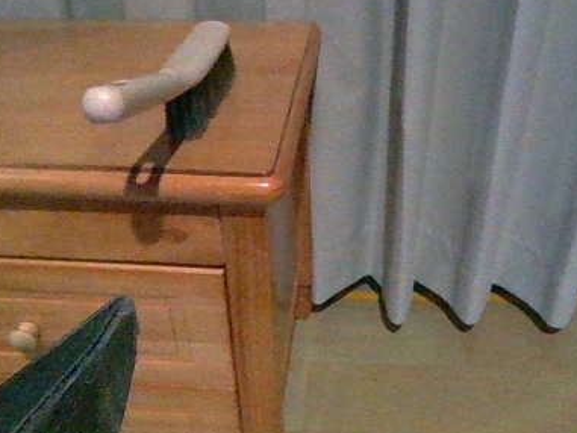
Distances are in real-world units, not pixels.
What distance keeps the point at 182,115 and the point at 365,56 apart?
37.2cm

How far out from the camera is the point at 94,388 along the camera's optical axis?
0.288 ft

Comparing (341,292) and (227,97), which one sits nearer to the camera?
(227,97)

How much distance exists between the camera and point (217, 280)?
0.527 meters

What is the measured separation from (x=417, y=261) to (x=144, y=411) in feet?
1.669

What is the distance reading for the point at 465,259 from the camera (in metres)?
0.935

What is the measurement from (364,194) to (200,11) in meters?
0.366

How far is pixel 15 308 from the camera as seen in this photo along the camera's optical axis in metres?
0.573

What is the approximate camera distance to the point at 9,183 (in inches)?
18.64

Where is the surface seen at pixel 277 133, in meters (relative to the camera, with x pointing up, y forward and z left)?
(0.071, 0.513, 0.008)

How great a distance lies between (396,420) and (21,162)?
632 mm

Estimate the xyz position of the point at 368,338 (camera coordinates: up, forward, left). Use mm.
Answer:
(-202, 1006, -134)

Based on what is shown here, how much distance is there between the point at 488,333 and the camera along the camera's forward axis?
0.993 meters

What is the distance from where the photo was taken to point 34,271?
541 mm

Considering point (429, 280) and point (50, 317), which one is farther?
point (429, 280)

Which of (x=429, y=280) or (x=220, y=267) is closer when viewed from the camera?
(x=220, y=267)

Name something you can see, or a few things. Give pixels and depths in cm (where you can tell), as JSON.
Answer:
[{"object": "brush", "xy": [161, 77], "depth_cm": 43.2}, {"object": "nightstand", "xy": [71, 118]}]

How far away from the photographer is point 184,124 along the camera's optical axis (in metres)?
0.508
